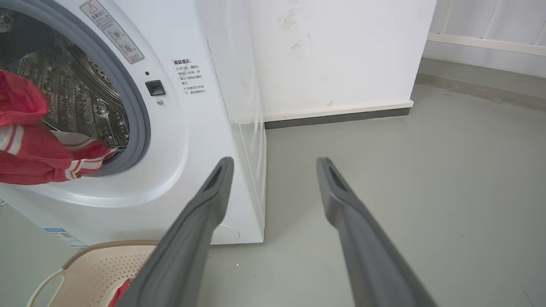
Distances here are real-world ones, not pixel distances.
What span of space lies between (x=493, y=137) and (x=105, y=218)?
136.0 cm

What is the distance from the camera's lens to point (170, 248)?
6.4cm

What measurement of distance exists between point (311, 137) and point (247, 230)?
569 millimetres

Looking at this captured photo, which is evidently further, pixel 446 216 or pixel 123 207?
pixel 446 216

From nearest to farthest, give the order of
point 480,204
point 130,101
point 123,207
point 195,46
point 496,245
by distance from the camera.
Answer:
1. point 195,46
2. point 130,101
3. point 123,207
4. point 496,245
5. point 480,204

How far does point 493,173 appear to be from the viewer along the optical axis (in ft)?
2.260

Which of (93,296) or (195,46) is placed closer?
(195,46)

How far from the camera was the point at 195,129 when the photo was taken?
33.5cm

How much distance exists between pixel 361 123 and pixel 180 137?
876mm

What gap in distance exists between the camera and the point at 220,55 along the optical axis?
30.8 centimetres

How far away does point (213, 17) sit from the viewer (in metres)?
0.290

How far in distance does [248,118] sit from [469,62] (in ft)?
4.845

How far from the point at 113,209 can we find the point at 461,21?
5.694 ft

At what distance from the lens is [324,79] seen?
89.2cm

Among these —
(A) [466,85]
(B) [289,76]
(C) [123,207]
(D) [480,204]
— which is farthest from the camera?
(A) [466,85]

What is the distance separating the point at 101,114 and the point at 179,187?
48.2cm

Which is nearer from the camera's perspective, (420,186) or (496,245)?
(496,245)

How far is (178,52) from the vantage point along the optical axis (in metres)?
0.262

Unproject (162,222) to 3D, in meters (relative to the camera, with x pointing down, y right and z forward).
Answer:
(0.179, -0.267, 0.512)

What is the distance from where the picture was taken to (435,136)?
2.836 feet

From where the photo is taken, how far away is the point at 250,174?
1.545 feet

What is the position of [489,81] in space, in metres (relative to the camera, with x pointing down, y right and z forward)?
(-0.354, 1.139, 1.044)

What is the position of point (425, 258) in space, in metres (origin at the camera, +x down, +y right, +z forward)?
(0.280, 0.394, 0.523)
